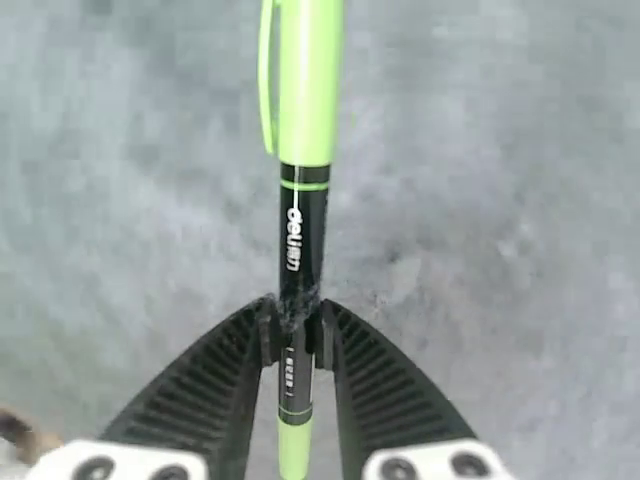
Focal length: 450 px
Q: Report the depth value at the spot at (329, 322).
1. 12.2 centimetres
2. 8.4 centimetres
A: 1
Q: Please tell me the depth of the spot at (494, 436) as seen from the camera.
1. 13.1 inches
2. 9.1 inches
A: 2
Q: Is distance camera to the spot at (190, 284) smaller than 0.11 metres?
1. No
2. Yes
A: 1
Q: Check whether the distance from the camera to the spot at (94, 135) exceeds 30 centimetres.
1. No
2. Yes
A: 1
